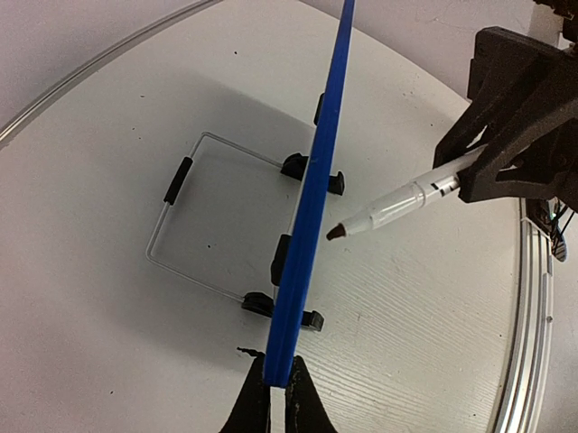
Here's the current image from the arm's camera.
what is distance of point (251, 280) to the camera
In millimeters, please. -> 282 millimeters
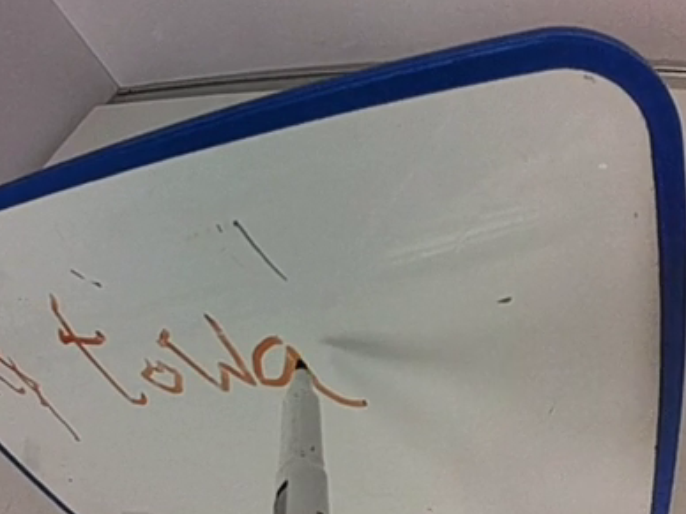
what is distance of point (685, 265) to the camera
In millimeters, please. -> 111 millimeters
